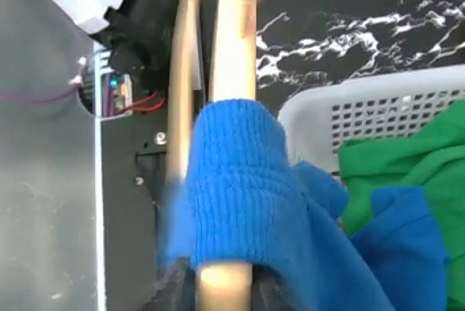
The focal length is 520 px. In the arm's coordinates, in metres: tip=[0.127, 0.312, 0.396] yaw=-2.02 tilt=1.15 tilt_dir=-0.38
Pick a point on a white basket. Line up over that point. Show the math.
White basket: pixel (385, 106)
Spot straight below the gripper: (223, 279)
Offset right in the picture ≈ 0.099 m
Offset up in the picture ≈ 0.194 m
Picture right, in the arm's axes = (cos(yaw), sin(yaw)) = (cos(-2.02), sin(-2.02)) = (-0.434, -0.901)
Picture up, in the arm's axes = (-sin(yaw), cos(yaw)) = (0.901, -0.434)
Move = offset right × picture right + offset up × picture up = 0.099 × (-0.434, -0.901) + 0.194 × (0.901, -0.434) = (0.132, -0.173) m
New position = tip + move = (0.127, 0.312) + (0.132, -0.173) = (0.259, 0.139) m
Distance to move = √(0.132² + (-0.173)²) = 0.218 m
Lined up already (within 0.02 m)? 0.218 ≥ 0.02, so no
